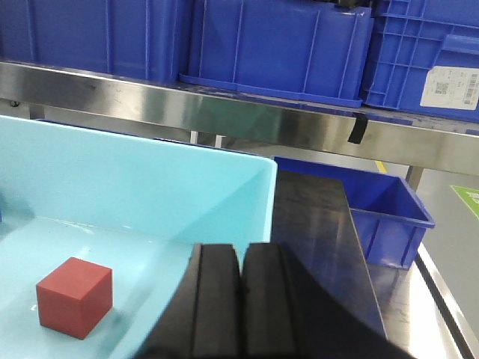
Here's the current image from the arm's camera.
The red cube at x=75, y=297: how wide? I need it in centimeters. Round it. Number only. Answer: 6
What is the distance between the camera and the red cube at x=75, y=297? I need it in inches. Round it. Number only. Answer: 9
